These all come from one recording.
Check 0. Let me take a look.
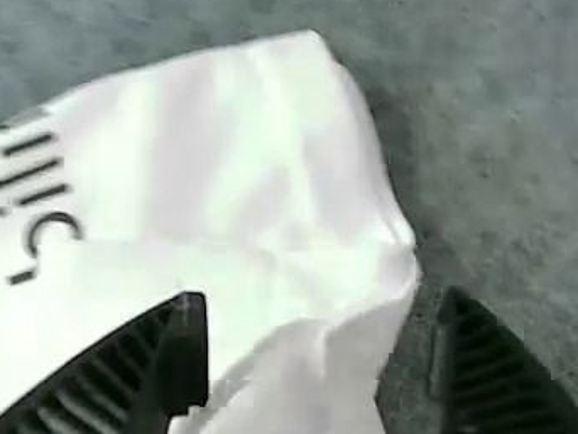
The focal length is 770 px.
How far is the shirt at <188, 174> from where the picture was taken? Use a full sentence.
The distance from the camera to the shirt at <188, 174> is 170 millimetres.
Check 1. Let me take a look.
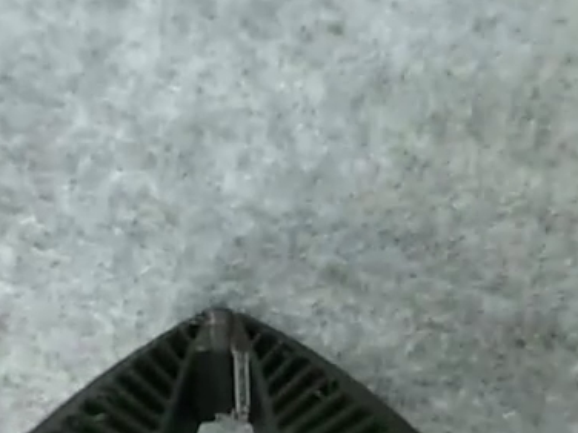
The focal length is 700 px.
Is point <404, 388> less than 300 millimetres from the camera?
yes
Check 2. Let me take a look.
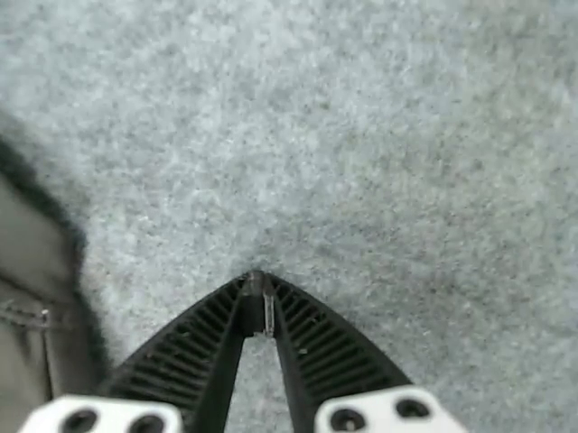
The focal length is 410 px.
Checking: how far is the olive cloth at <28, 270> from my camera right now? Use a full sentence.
Measured from the camera, the olive cloth at <28, 270> is 104 millimetres away.
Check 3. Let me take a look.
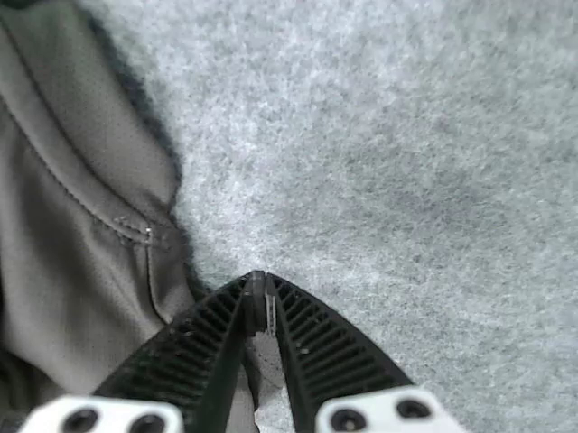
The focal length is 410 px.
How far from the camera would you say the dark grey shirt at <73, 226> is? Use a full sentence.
Relative to the camera, the dark grey shirt at <73, 226> sits at a depth of 118 millimetres.
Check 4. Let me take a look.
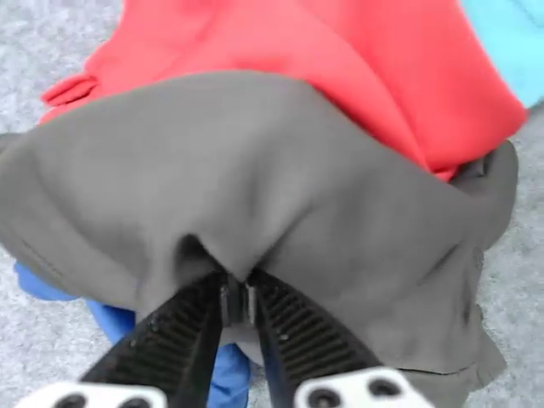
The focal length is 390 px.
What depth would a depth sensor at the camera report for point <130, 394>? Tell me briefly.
The image puts point <130, 394> at a depth of 82 millimetres.
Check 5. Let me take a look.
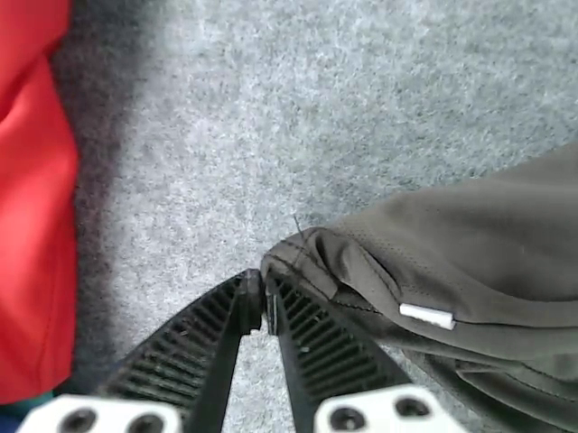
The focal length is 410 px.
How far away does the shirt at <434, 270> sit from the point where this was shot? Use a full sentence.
The distance between the lens and the shirt at <434, 270> is 144 millimetres.
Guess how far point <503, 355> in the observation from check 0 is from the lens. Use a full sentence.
Point <503, 355> in the observation from check 0 lies at roughly 118 millimetres from the camera.
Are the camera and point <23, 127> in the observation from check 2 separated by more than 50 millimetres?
yes
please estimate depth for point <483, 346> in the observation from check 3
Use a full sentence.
The distance from the camera to point <483, 346> in the observation from check 3 is 149 millimetres.
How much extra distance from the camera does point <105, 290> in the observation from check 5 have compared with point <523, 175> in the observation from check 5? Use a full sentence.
From the camera, point <105, 290> in the observation from check 5 is more distant than point <523, 175> in the observation from check 5 by 34 millimetres.
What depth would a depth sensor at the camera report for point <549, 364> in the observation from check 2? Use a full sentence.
The estimated depth of point <549, 364> in the observation from check 2 from the camera is 126 millimetres.
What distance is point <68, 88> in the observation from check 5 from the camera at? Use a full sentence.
The camera's distance to point <68, 88> in the observation from check 5 comes out to 151 millimetres.
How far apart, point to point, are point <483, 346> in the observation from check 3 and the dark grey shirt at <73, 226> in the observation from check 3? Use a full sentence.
Measured point to point, point <483, 346> in the observation from check 3 and the dark grey shirt at <73, 226> in the observation from check 3 are 144 millimetres apart.
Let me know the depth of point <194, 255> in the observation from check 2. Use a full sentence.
The camera depth at point <194, 255> in the observation from check 2 is 115 millimetres.
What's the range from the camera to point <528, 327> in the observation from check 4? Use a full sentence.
The range from the camera to point <528, 327> in the observation from check 4 is 213 millimetres.
